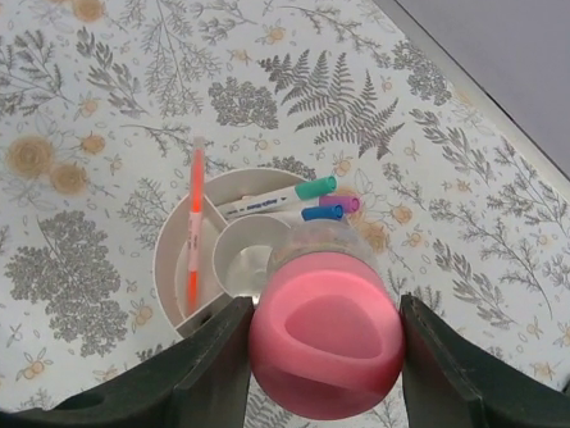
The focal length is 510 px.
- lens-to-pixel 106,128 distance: 490 millimetres.
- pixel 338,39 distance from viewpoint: 526 millimetres.
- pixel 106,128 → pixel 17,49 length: 118 millimetres.
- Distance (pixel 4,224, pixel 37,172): 54 millimetres.
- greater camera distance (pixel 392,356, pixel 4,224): Pixel 4,224.
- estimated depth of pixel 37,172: 476 millimetres.
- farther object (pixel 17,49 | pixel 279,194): Pixel 17,49.
